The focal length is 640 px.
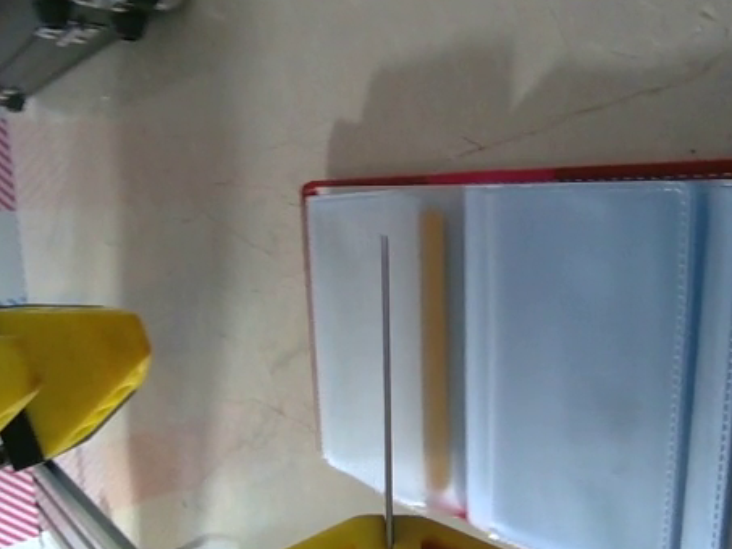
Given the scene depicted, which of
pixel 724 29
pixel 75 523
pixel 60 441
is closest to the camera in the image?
pixel 724 29

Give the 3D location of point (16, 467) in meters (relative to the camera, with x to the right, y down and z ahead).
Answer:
(-0.127, 0.070, 0.227)

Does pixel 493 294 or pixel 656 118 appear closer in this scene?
pixel 656 118

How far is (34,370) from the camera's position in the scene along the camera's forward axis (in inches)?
6.47

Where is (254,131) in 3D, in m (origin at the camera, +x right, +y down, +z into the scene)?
(-0.045, -0.058, 0.264)

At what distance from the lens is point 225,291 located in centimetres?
29.7

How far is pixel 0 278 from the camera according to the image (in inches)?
25.18

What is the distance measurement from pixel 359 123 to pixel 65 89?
31.2 cm

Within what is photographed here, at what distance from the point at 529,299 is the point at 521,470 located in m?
0.045

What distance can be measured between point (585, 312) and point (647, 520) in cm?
4.8

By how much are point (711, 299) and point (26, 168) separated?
1.800 feet

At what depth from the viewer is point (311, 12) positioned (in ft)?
0.749

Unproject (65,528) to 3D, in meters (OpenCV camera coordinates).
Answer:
(-0.280, 0.237, 0.580)

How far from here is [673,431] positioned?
0.130 meters

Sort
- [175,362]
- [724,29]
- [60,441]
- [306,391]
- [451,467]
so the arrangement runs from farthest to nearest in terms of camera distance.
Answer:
[175,362]
[306,391]
[60,441]
[451,467]
[724,29]

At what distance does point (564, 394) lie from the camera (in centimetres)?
15.0

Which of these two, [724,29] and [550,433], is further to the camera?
[550,433]

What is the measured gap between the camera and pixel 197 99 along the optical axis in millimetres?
297

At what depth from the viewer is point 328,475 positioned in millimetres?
248

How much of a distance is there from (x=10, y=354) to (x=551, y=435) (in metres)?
0.138

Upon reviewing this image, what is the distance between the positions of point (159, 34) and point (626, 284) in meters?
0.272

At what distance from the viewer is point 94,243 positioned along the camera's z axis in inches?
16.90

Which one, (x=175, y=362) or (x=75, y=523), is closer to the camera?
(x=175, y=362)
